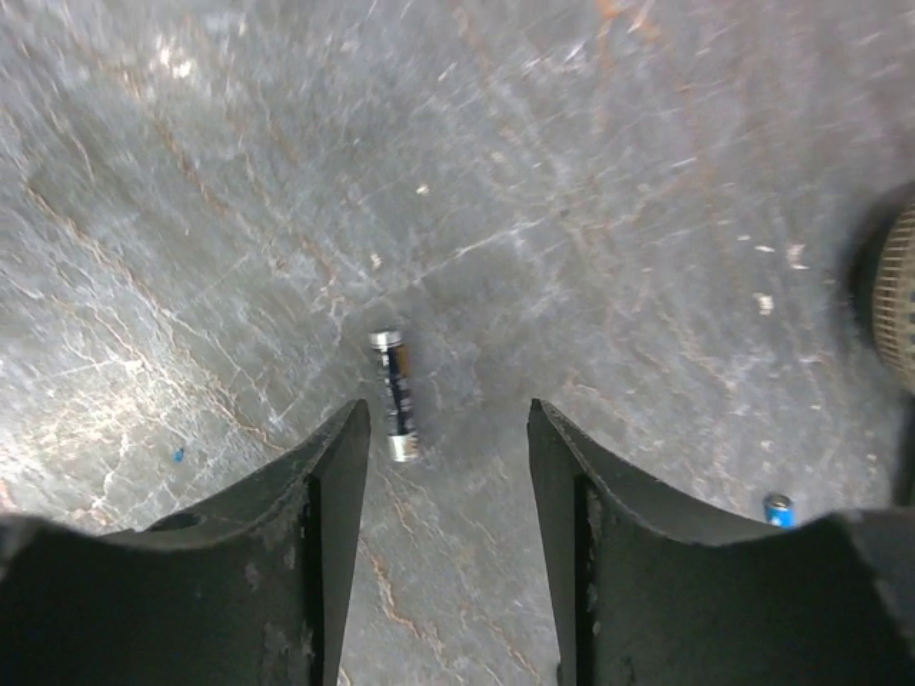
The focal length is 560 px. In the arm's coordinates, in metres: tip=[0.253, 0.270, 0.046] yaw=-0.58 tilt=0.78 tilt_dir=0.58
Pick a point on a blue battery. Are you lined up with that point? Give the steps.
Blue battery: pixel (779, 508)
Going straight down, the gripper lands at: (409, 384)
Gap right in the picture ≈ 0.171 m
Gap up in the picture ≈ -0.075 m
Picture right, in the arm's axes = (cos(yaw), sin(yaw)) = (cos(-0.58), sin(-0.58)) = (0.836, -0.548)
Picture up, in the arm's axes = (-sin(yaw), cos(yaw)) = (0.548, 0.836)
Move = gap right × picture right + gap up × picture up = 0.171 × (0.836, -0.548) + (-0.075) × (0.548, 0.836) = (0.102, -0.156) m
Goal = tip + move = (0.253, 0.270) + (0.102, -0.156) = (0.355, 0.114) m
Length of the move = √(0.102² + (-0.156)²) = 0.186 m
Lined up (within 0.02 m)? 0.186 ≥ 0.02, so no
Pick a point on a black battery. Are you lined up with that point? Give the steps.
Black battery: pixel (389, 346)
Going straight down, the gripper lands at: (409, 384)
Gap right in the picture ≈ -0.007 m
Gap up in the picture ≈ 0.012 m
Picture right, in the arm's axes = (cos(yaw), sin(yaw)) = (cos(-0.58), sin(-0.58)) = (0.836, -0.548)
Picture up, in the arm's axes = (-sin(yaw), cos(yaw)) = (0.548, 0.836)
Move = gap right × picture right + gap up × picture up = -0.007 × (0.836, -0.548) + 0.012 × (0.548, 0.836) = (0.001, 0.014) m
Goal = tip + move = (0.253, 0.270) + (0.001, 0.014) = (0.254, 0.284) m
Length of the move = √(0.001² + 0.014²) = 0.014 m
Lined up (within 0.02 m)? 0.014 < 0.02, so yes
